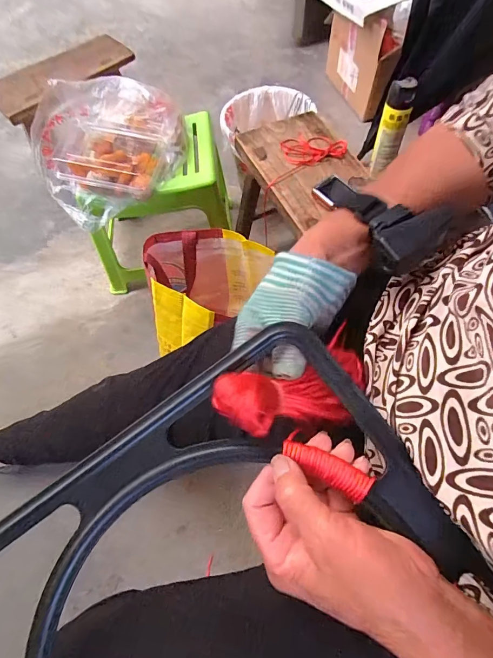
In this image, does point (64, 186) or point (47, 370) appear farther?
point (47, 370)

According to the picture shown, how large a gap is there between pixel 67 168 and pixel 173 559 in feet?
2.423

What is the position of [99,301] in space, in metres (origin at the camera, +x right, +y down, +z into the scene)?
(-0.364, -0.068, 0.912)

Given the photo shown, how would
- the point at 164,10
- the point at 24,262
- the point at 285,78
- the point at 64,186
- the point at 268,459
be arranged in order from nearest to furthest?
the point at 268,459 < the point at 64,186 < the point at 24,262 < the point at 285,78 < the point at 164,10

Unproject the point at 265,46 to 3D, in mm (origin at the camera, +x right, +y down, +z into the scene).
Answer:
(68, -1034, 1345)

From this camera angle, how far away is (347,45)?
1067mm

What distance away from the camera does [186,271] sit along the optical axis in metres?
0.721

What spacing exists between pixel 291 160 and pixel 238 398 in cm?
57.5

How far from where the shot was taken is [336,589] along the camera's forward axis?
0.200m

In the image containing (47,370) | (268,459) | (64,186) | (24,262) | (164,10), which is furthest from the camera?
(164,10)

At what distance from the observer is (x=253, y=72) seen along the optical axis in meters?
1.295

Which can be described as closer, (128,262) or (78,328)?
(78,328)

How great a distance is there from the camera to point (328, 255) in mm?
317

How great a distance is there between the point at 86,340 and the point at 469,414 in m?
0.811

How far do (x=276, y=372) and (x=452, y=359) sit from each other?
11.5 centimetres

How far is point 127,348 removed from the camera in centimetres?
84.0

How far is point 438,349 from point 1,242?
3.720ft

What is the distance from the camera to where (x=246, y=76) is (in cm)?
128.7

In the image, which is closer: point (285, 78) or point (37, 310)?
point (37, 310)

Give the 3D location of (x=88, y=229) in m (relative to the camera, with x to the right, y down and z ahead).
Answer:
(-0.289, -0.181, 0.672)

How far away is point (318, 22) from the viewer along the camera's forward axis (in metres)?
1.197

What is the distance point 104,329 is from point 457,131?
2.554 feet

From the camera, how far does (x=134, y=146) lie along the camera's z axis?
730 mm
